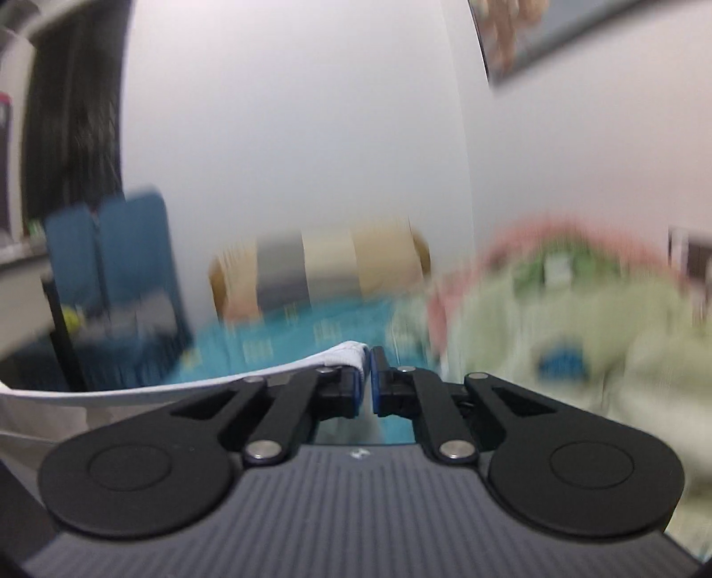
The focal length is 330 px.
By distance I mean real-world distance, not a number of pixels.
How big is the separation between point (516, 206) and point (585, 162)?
39.0cm

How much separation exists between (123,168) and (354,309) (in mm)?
1229

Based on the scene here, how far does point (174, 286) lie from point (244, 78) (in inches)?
36.97

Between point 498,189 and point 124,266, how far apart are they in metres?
1.58

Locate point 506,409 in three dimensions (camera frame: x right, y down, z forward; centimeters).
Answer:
(3.4, 3.2, 6.9)

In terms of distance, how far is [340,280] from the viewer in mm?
1076

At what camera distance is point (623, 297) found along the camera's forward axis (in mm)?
298

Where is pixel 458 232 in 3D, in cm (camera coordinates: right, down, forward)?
(42.4, -19.2, 140.3)

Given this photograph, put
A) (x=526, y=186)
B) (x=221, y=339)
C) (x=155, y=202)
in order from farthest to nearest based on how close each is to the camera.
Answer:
1. (x=155, y=202)
2. (x=526, y=186)
3. (x=221, y=339)

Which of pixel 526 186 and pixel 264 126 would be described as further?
pixel 264 126

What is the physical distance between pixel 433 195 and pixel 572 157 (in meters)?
0.69

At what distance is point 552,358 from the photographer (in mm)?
296

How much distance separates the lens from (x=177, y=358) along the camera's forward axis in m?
1.08

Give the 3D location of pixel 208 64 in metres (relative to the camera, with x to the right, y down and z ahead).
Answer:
(-0.676, -0.931, 1.118)

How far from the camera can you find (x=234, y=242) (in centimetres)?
128.4

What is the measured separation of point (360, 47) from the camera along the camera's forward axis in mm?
1197

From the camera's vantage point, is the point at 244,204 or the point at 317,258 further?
the point at 244,204

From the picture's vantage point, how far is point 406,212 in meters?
1.36

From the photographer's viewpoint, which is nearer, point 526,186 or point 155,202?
point 526,186

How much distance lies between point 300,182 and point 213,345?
2.417ft

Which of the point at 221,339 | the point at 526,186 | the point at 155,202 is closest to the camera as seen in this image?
the point at 221,339

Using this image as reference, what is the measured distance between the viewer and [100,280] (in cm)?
112.0

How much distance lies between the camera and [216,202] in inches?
49.14
